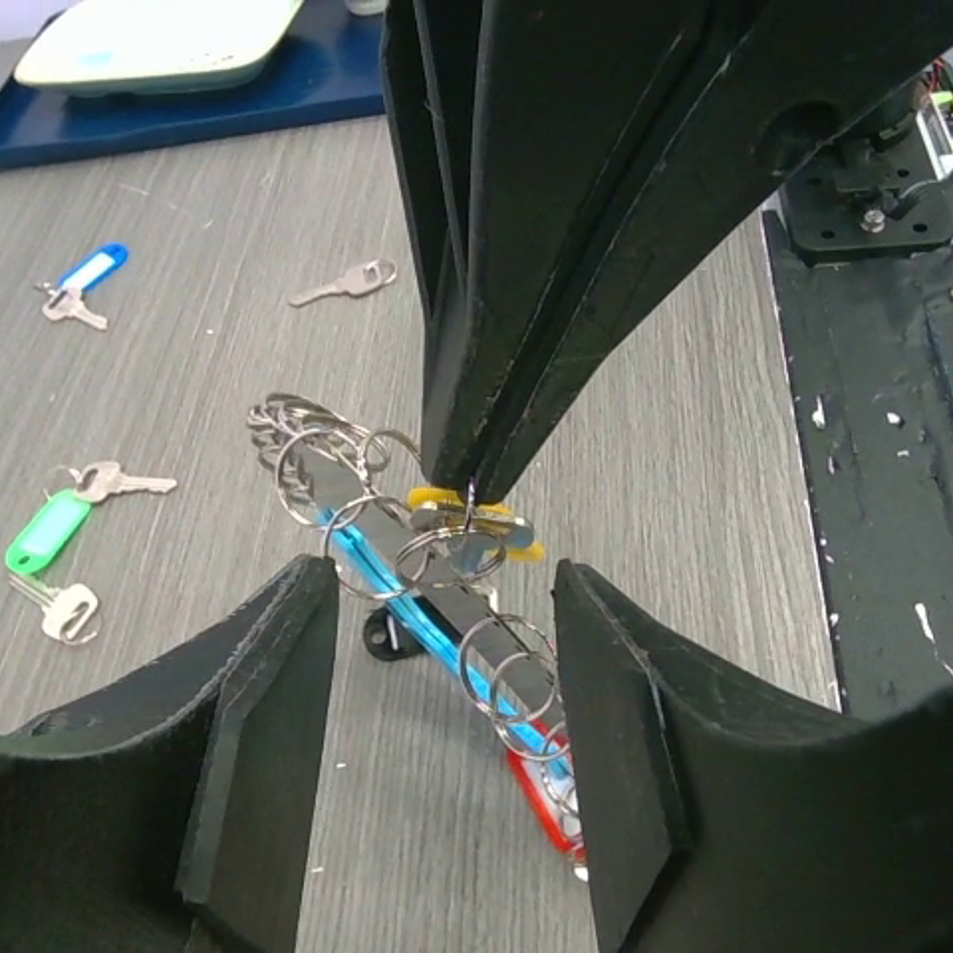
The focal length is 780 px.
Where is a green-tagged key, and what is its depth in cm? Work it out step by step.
Position in the image: (60, 517)
Opposite edges: (13, 573), (76, 498)
Size in pixels = √((76 − 13)² + (573 − 498)²) = 98 px
True size ≈ 4.3 cm
Distance = focal length × true size ÷ size in pixels = 780 × 4.3 ÷ 98 = 34.2 cm
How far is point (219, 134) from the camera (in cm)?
52.5
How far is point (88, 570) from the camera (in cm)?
34.8
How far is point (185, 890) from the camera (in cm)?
6.7
